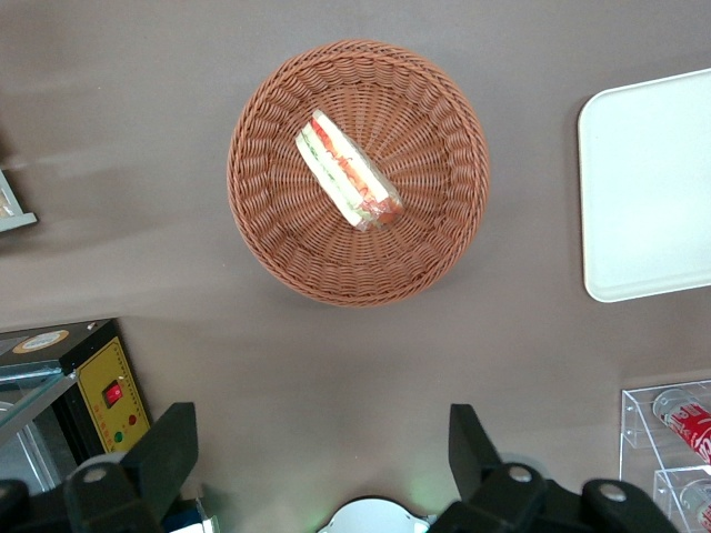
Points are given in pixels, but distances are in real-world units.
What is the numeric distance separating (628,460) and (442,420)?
0.297m

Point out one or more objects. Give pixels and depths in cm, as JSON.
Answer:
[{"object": "yellow panel", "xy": [106, 389], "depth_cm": 56.1}, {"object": "round reddish-brown wicker basket", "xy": [267, 223], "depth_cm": 52.5}, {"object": "sandwich", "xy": [346, 173], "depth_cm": 43.5}, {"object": "cream tray", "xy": [650, 189], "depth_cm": 52.9}]

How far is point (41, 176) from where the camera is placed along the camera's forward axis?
0.544 meters

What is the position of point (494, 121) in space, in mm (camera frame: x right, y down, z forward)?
(162, -179, 510)

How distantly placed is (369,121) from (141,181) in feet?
0.973

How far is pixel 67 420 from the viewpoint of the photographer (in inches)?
19.91

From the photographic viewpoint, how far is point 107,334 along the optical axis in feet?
1.902

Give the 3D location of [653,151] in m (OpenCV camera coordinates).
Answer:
(0.356, -0.146, 0.516)

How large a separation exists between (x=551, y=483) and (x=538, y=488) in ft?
0.041

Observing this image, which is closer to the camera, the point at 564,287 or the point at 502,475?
the point at 502,475

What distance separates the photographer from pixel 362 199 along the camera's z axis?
41.7cm

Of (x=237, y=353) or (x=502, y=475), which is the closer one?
(x=502, y=475)

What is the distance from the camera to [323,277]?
21.35 inches

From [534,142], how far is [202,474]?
0.688m

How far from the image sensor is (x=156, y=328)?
1.991ft

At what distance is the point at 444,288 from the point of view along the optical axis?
578 millimetres

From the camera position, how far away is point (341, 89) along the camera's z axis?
0.492 meters

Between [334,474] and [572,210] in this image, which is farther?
[334,474]
